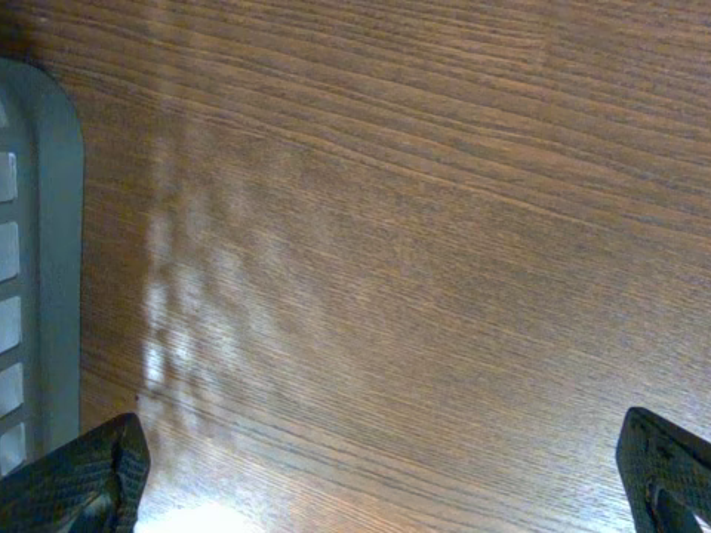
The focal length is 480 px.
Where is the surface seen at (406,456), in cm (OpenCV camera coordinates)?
(2.6, 9.4, 23.6)

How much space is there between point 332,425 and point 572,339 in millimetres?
125

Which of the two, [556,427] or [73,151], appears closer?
[556,427]

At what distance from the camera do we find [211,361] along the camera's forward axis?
0.864 feet

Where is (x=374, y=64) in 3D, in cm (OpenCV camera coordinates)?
(0.8, -8.1, 19.3)

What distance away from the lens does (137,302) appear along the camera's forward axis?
0.886 ft

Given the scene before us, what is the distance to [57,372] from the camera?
11.10 inches

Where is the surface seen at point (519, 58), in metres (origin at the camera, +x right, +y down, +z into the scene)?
(0.061, -0.077, 0.174)

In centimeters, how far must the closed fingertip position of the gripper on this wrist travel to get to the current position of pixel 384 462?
16.0

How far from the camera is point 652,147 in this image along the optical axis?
0.166 m

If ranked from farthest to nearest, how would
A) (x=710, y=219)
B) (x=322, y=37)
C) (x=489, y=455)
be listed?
(x=489, y=455)
(x=322, y=37)
(x=710, y=219)

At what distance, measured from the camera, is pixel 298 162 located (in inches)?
8.49

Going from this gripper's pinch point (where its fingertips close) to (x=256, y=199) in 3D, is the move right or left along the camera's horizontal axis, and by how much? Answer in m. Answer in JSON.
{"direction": "left", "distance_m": 0.051}

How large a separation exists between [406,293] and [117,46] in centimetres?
17.9

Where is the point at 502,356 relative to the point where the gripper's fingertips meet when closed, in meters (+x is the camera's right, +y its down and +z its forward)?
(0.059, 0.005, 0.110)

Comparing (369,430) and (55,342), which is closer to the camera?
(369,430)

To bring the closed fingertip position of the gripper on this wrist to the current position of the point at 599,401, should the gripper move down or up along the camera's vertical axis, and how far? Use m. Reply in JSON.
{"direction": "down", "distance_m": 0.023}

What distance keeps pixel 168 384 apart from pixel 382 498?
0.443 feet

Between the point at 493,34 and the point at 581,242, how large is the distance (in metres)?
0.085

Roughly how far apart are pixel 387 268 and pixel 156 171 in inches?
4.95

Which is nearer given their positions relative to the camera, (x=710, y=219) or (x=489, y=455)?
(x=710, y=219)

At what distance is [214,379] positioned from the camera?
10.46 inches

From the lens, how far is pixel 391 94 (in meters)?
0.193

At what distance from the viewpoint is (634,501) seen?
3.35 inches

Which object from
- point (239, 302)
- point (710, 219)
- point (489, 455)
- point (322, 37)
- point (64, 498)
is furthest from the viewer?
point (239, 302)

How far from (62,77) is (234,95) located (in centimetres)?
9.9

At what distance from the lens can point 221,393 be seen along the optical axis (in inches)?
10.49
